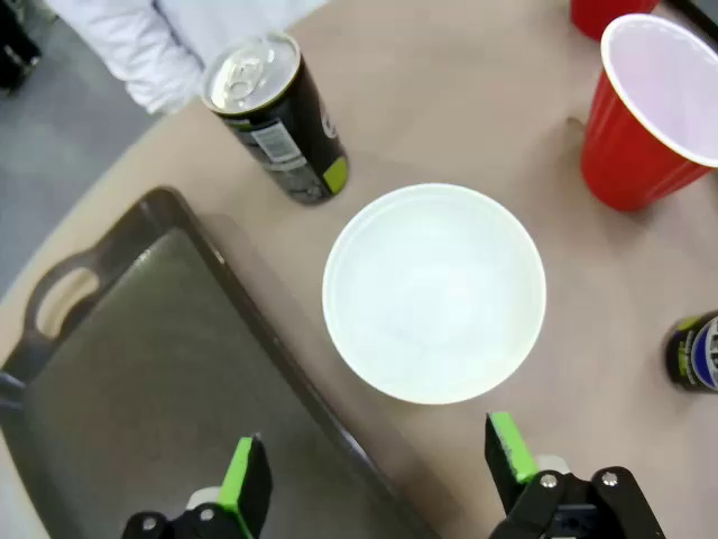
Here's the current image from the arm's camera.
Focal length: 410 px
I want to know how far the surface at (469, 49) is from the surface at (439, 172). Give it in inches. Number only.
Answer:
4.7
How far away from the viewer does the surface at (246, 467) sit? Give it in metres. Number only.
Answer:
0.105
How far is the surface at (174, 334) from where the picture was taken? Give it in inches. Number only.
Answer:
10.5
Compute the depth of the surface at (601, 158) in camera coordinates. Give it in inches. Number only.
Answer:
8.0
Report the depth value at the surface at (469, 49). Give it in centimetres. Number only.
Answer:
28.5
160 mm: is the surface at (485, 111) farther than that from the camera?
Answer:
yes
